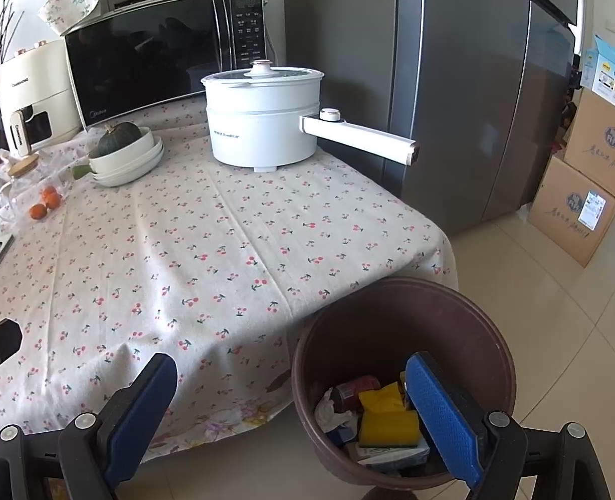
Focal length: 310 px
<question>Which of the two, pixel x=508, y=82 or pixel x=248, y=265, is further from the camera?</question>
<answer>Of the pair pixel x=508, y=82 and pixel x=248, y=265, the one farther out is pixel x=508, y=82.</answer>
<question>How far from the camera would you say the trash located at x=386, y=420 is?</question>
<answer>Along the camera's viewing axis, the trash located at x=386, y=420 is 403 millimetres out.</answer>
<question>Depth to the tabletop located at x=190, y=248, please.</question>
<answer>The image puts the tabletop located at x=190, y=248 at a depth of 384 millimetres.</answer>
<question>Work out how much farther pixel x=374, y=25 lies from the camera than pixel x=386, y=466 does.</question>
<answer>Subtracting the depth of pixel x=386, y=466 from that of pixel x=374, y=25 gives 152 millimetres.</answer>
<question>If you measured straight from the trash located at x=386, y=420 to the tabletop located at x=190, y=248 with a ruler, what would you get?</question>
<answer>The 3D distance between the trash located at x=386, y=420 and the tabletop located at x=190, y=248 comes to 377 millimetres.</answer>
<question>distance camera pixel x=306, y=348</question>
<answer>The camera is separated from pixel x=306, y=348 by 315 millimetres.</answer>
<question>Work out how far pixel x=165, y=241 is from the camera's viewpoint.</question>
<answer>The image puts pixel x=165, y=241 at a depth of 396 millimetres.</answer>
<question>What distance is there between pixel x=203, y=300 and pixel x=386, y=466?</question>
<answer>The straight-line distance between pixel x=203, y=300 and pixel x=386, y=466 is 343 millimetres.</answer>
